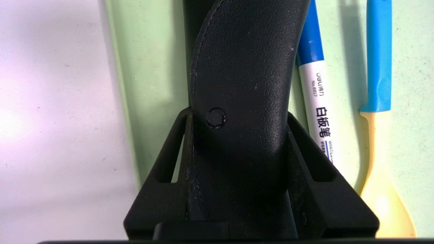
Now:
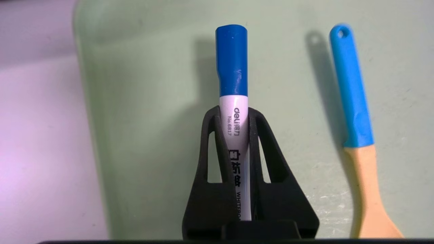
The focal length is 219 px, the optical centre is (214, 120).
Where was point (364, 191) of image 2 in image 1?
[372, 153]
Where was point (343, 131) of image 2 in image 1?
[361, 97]
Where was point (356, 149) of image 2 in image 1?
[373, 114]
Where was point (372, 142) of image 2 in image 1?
[389, 108]
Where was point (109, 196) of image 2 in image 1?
[130, 143]
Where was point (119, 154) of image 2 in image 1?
[141, 100]
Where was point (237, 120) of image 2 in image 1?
moved
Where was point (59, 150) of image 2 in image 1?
[76, 91]
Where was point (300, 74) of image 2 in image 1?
[329, 36]
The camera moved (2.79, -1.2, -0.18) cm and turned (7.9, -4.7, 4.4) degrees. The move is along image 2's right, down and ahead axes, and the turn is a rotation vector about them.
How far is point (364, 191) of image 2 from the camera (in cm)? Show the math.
In image 1: (372, 153)
Lens distortion: small
Without the rotation = (372, 153) rotated by (-7.9, 4.7, -4.4) degrees = (410, 174)
Shift in x = 410 - 364 = 46 px
Pixels from centre = 410 - 214 = 196 px
Depth = (focal length · move right - pixels from centre · move ahead) / shift = (219 · 2.79 - 196 · (-0.18)) / 46 = (611.01 - (-35.28)) / 46 = 646.29 / 46 = 14.0 cm
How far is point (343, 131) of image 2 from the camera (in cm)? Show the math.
In image 1: (361, 97)
Lens distortion: small
Without the rotation = (361, 97) rotated by (-7.9, 4.7, -4.4) degrees = (386, 114)
Shift in x = 386 - 343 = 43 px
Pixels from centre = 386 - 214 = 172 px
Depth = (focal length · move right - pixels from centre · move ahead) / shift = (219 · 2.79 - 172 · (-0.18)) / 43 = (611.01 - (-30.96)) / 43 = 641.97 / 43 = 14.9 cm
